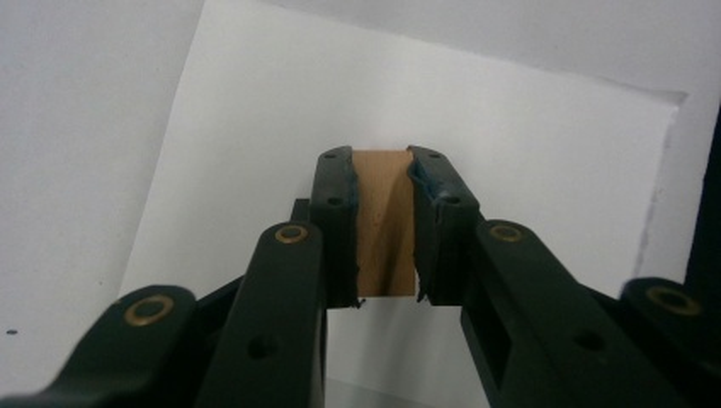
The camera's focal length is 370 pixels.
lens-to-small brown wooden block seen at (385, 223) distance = 0.100 metres
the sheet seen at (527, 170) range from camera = 0.111 metres
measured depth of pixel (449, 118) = 0.112 metres
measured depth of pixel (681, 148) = 0.110 metres
